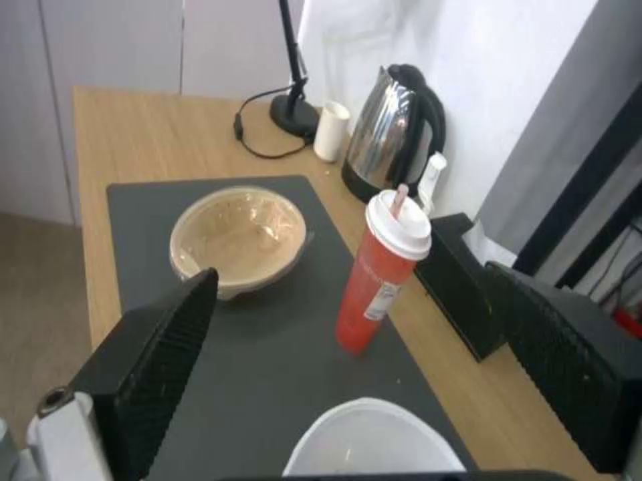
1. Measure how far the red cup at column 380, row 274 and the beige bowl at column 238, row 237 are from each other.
roughly 245 millimeters
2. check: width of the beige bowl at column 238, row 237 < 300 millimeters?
yep
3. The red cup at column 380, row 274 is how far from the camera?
roughly 414 millimeters
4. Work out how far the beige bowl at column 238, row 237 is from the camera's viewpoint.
roughly 531 millimeters
